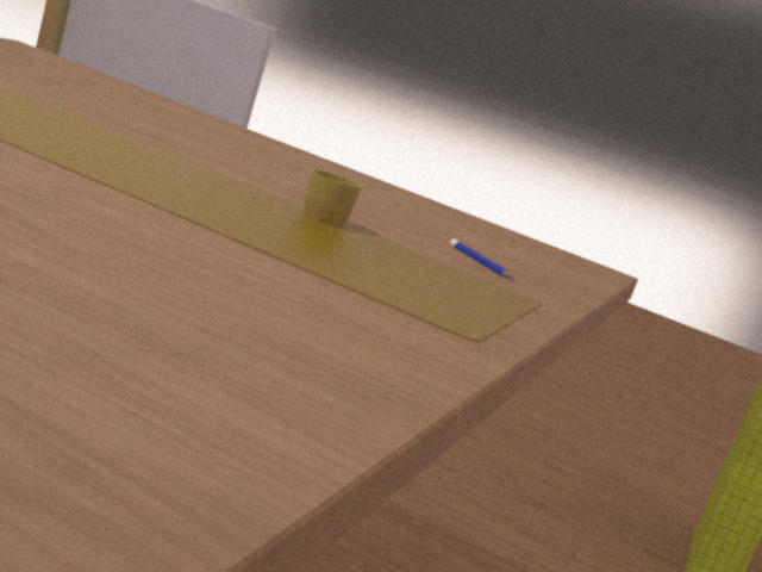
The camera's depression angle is 13°.
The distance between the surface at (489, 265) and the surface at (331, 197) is 16.6 centimetres.
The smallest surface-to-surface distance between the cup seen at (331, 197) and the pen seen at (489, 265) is 12.6 centimetres.
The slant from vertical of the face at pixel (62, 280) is 90°.
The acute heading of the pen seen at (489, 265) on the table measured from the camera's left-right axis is 60°.
